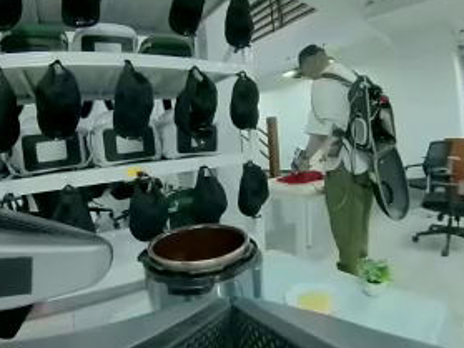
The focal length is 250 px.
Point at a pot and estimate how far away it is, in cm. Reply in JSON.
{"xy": [225, 263], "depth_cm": 44.3}
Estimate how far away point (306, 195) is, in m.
1.567
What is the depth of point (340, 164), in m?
1.454
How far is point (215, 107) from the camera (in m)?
1.000
